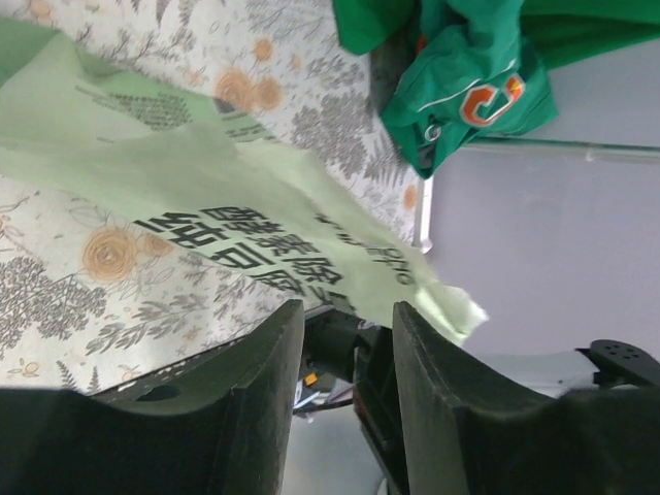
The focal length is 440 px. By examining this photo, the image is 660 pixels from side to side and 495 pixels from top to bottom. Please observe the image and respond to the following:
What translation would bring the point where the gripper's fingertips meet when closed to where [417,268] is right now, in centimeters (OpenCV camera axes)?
(2.8, -1.2, 2.2)

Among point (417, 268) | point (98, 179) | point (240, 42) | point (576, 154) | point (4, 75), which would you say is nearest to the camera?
point (98, 179)

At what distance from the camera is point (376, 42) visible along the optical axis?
517 mm

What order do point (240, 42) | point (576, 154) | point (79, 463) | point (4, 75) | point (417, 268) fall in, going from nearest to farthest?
point (79, 463) < point (417, 268) < point (4, 75) < point (240, 42) < point (576, 154)

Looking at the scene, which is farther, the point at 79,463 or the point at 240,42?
the point at 240,42

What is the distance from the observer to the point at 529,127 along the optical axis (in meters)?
0.612

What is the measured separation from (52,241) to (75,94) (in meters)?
0.135

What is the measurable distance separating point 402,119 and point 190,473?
1.760 ft

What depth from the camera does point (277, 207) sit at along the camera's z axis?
0.141 metres

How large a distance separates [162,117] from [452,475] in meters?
0.257

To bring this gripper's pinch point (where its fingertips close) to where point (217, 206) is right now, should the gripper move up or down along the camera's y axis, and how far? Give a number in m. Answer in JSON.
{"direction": "up", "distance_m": 0.034}

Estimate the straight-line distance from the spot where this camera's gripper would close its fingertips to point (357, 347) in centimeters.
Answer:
35.8

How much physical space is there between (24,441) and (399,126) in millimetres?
567

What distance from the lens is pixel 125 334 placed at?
14.19 inches

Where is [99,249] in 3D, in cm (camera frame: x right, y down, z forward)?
(-16.8, 0.1, 33.2)

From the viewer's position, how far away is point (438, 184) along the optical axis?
0.759 m

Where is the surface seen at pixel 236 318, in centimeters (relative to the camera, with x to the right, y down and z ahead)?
(-9.3, 7.1, 45.3)

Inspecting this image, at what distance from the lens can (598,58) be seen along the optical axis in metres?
0.589

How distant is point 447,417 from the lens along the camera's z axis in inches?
2.55

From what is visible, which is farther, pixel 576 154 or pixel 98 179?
pixel 576 154

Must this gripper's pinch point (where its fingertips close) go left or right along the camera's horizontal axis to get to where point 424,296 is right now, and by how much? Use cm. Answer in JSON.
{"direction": "right", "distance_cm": 3.2}

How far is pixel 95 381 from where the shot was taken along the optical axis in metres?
0.348

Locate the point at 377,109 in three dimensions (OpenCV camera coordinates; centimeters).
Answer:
(6.3, -18.0, 57.8)

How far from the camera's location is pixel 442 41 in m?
0.471

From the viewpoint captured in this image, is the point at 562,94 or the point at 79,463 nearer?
the point at 79,463

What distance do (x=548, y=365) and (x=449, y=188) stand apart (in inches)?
14.12

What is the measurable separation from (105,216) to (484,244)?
1.907 feet
